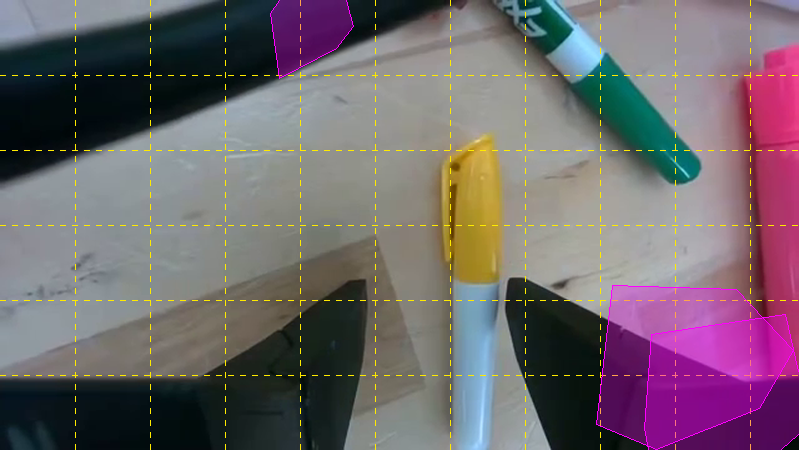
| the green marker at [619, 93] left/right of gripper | right |
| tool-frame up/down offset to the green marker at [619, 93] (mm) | up by 53 |
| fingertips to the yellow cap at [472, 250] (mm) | 31 |
